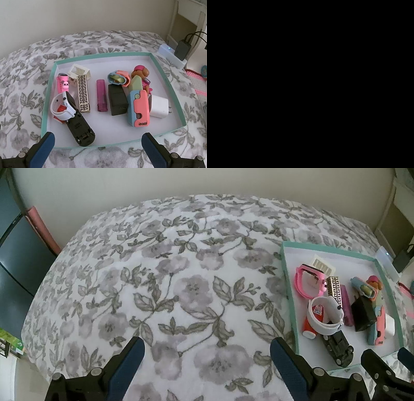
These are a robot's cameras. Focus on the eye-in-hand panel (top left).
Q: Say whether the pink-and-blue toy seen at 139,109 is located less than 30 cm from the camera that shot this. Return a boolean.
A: true
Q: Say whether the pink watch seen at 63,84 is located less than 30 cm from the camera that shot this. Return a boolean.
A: true
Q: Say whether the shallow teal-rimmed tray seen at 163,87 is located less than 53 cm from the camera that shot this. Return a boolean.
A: true
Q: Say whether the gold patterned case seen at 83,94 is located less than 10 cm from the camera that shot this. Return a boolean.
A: false
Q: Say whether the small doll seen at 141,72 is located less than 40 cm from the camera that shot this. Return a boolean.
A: true
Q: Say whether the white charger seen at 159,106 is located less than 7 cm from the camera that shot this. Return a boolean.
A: false
